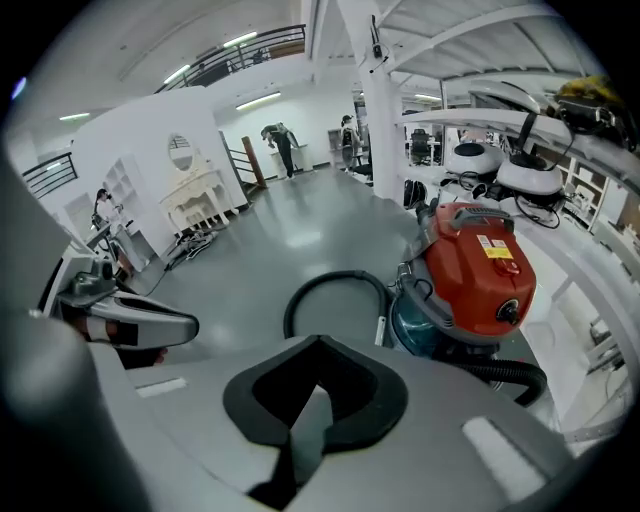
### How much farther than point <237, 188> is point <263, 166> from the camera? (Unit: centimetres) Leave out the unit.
191

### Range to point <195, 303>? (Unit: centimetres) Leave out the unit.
85

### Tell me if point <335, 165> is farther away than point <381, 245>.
yes

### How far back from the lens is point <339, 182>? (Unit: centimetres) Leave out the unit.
224

